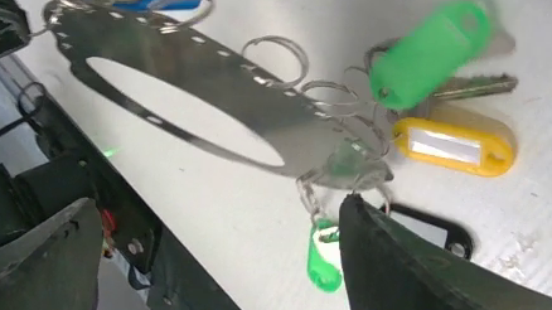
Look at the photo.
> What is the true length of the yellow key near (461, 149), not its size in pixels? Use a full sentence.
The longest side of the yellow key near (461, 149) is approximately 1.9 in.
